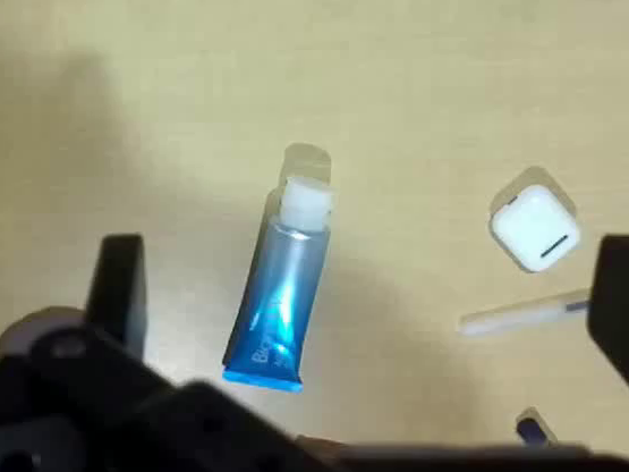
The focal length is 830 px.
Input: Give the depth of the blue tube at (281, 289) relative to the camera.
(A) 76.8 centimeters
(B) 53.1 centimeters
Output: B
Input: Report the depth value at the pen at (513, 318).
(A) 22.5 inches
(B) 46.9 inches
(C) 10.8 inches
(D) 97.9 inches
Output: A
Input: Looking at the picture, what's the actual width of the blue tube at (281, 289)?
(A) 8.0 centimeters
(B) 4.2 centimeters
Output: B
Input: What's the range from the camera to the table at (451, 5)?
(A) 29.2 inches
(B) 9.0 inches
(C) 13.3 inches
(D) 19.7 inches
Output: D
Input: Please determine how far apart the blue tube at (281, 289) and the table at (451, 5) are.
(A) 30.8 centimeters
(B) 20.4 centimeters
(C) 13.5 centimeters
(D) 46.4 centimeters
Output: B
